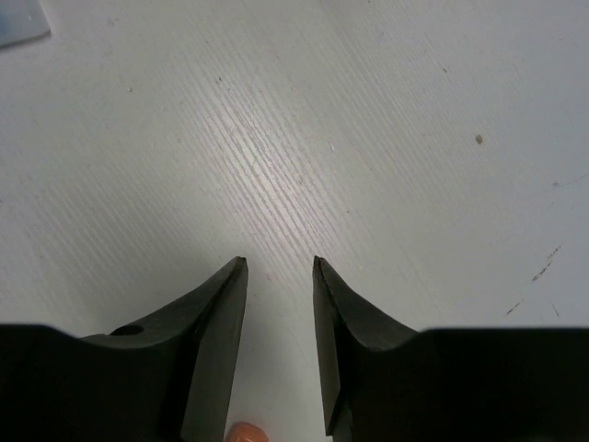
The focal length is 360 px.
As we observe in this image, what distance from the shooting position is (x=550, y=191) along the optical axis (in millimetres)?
272

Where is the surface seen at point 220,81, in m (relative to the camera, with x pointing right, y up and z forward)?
(-0.047, 0.091, 0.226)

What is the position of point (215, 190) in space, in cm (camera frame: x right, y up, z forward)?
(-4.9, 2.3, 22.4)

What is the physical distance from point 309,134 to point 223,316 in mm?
161

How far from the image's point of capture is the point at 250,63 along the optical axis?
0.229m

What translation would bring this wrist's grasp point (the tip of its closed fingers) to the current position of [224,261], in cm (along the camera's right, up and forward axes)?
(-3.8, -0.6, 7.6)

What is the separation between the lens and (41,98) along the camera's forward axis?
0.677 ft

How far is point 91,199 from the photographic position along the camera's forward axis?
0.211 m

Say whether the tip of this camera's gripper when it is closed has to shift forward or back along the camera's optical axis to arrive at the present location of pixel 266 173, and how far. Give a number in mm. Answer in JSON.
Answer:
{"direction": "forward", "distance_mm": 81}

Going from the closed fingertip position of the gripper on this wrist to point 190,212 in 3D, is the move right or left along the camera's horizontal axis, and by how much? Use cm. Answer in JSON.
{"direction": "left", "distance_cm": 5.8}

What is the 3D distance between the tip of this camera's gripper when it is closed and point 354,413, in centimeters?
8.7

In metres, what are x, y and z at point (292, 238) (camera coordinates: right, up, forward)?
(-0.002, -0.007, 0.233)

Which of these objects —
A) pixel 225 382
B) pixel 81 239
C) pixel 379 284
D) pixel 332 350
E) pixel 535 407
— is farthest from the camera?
pixel 379 284

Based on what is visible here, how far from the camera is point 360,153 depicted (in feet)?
0.796

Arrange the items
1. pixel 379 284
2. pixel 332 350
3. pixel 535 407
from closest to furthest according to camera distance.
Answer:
pixel 535 407 → pixel 332 350 → pixel 379 284

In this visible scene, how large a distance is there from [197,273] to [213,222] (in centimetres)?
3.3

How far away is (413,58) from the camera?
251 mm

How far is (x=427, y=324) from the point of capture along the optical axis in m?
0.251

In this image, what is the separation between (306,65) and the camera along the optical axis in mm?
236

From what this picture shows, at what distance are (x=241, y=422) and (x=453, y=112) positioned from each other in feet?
0.834

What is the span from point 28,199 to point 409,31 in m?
0.266

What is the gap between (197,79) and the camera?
0.731 feet

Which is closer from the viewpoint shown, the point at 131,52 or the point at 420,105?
the point at 131,52

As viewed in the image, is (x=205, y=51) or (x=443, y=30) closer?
(x=205, y=51)

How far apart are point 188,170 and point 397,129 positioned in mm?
143

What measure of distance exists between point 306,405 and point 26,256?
0.631 ft

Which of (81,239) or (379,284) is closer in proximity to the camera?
(81,239)
